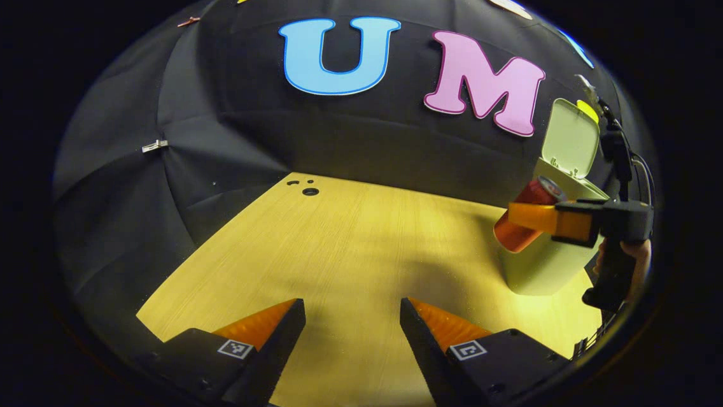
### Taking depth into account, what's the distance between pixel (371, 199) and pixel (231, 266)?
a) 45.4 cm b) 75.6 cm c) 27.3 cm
a)

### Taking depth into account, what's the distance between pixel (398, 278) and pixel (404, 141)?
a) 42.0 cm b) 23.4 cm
a)

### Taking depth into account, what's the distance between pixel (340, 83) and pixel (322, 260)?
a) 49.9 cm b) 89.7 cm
a)

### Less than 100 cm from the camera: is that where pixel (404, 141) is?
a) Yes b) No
a)

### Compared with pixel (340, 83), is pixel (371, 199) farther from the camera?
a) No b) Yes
b)

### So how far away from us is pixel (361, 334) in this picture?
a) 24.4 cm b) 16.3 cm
a)

